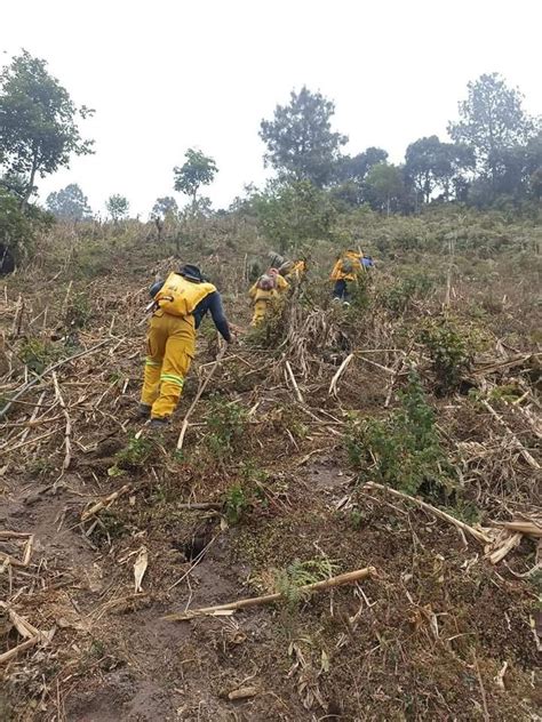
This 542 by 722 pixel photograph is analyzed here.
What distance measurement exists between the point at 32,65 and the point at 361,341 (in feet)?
44.2

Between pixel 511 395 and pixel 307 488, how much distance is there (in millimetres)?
2253

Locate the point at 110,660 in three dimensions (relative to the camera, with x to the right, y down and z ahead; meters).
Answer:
(-0.69, 1.29, 2.32)

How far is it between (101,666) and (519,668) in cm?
178

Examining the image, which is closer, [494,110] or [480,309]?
[480,309]

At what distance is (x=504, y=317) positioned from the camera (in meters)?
7.79

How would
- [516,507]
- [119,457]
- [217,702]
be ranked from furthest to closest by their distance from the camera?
[119,457] → [516,507] → [217,702]

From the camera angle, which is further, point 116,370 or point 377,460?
point 116,370

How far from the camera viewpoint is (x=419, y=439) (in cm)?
339

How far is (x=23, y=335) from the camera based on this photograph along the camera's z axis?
23.2ft

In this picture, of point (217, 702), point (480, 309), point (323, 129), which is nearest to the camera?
point (217, 702)

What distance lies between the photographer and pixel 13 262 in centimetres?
1121

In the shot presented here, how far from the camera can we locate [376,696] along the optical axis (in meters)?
2.10

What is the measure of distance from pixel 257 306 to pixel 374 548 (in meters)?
5.00

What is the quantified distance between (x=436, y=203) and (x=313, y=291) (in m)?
25.8

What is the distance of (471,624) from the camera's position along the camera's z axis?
241 centimetres

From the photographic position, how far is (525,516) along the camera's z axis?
119 inches

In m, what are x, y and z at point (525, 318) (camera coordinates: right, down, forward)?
(3.69, -0.62, 7.80)

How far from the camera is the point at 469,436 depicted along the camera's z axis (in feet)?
13.1

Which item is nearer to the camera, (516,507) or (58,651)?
(58,651)

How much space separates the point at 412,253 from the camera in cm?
1548

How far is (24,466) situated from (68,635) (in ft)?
6.16

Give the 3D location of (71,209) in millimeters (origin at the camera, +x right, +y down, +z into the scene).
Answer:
(-17605, -13368, 47469)
